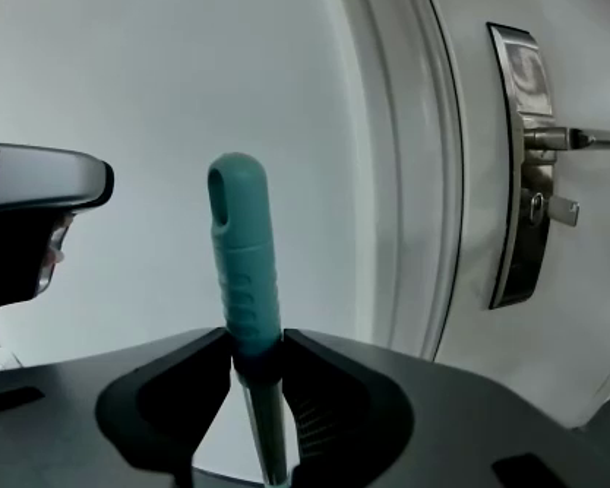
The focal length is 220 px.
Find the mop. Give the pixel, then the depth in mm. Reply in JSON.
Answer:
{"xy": [243, 259], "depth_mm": 81}

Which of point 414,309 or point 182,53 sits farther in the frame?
point 414,309

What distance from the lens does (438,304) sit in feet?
0.895

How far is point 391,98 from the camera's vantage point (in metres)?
0.165

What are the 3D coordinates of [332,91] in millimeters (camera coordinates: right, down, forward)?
(33, -148, 188)

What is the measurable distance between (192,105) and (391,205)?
23.3 centimetres

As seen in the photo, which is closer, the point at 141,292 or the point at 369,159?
the point at 369,159

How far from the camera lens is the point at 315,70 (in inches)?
7.11

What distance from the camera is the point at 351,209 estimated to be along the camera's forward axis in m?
0.231

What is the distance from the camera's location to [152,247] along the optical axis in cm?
25.8

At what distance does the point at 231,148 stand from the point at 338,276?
187mm

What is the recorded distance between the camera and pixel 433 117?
18.2 cm

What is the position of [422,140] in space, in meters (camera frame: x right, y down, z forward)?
(0.112, -0.091, 0.186)

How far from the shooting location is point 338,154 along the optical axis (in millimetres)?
211

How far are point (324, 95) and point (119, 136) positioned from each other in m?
0.264

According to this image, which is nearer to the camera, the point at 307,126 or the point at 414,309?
the point at 307,126

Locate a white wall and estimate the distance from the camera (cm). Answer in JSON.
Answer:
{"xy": [160, 100], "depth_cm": 18.8}

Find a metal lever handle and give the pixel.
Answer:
[558,139]

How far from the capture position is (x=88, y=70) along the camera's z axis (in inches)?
6.41

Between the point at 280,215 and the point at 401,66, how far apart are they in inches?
7.41
